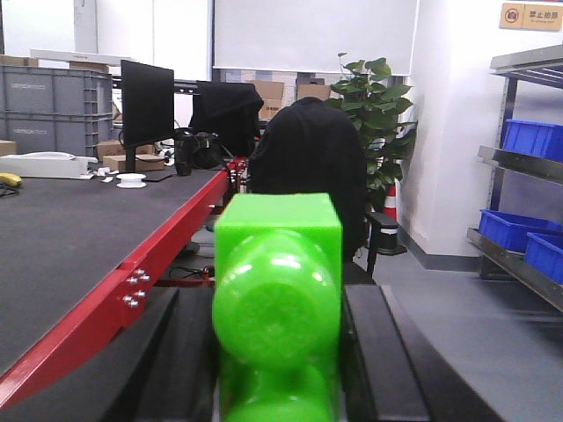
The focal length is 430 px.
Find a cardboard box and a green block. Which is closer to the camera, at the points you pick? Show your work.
Cardboard box: pixel (114, 162), depth: about 189.2 cm
Green block: pixel (278, 242), depth: about 9.4 cm
Depths: 9.4 < 189.2
Closer to the camera: green block
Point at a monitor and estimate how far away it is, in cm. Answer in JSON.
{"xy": [147, 85], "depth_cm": 170.3}
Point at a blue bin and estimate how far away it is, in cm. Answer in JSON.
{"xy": [544, 252], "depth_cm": 207.8}
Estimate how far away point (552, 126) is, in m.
2.06
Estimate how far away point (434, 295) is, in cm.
256.1
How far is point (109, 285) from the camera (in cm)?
82.9
